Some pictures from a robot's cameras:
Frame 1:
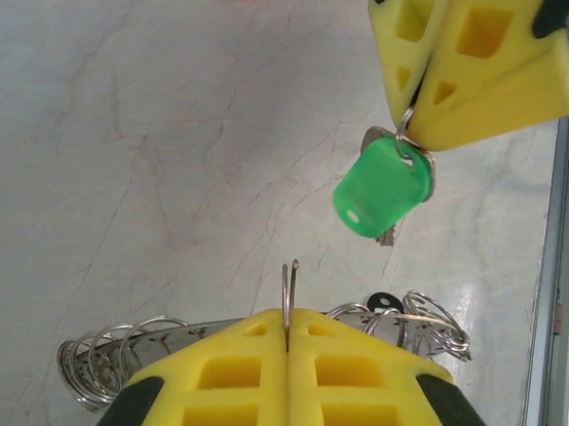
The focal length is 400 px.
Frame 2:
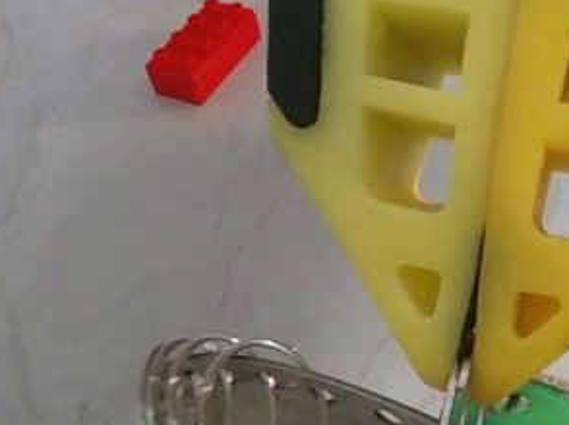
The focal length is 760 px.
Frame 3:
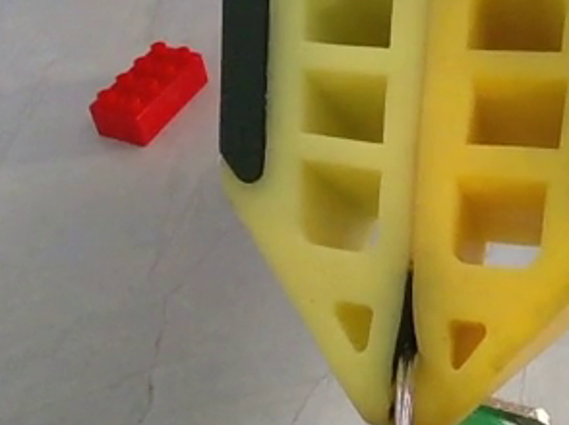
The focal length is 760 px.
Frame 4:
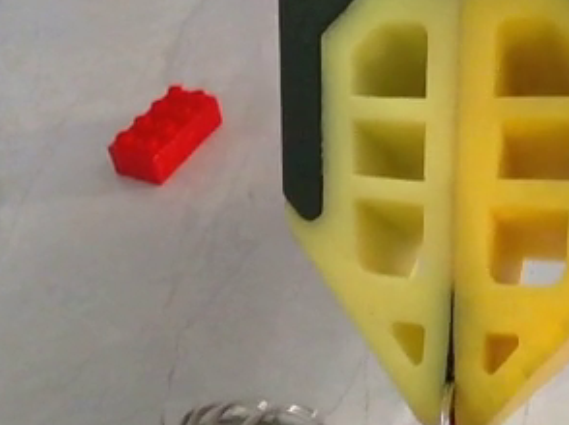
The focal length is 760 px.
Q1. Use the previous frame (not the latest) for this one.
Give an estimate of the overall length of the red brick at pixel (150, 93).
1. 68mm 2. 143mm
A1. 1

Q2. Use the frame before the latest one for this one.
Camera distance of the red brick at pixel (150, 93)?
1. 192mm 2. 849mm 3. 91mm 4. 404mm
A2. 4

